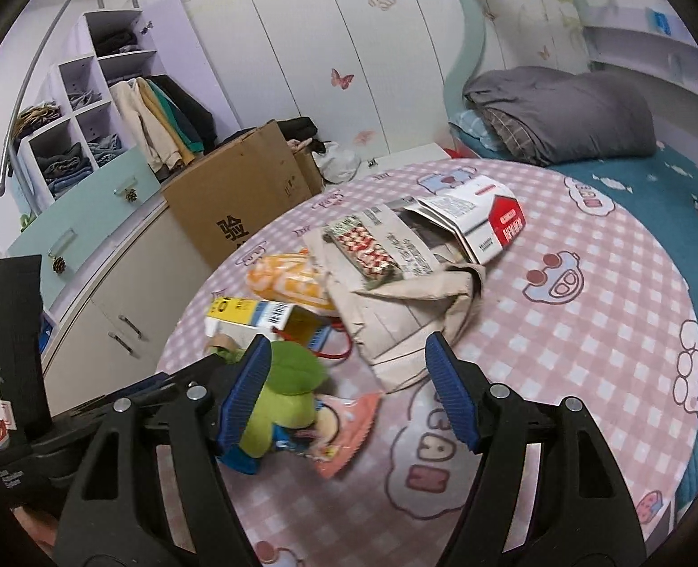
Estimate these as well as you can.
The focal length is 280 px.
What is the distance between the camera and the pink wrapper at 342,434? 139mm
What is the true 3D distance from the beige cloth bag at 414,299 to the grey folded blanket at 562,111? 1034mm
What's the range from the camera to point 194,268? 1010mm
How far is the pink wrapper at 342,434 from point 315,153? 1328mm
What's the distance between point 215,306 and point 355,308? 126mm
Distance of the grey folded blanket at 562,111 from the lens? 607mm
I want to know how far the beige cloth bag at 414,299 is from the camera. 167mm
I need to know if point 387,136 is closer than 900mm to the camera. No
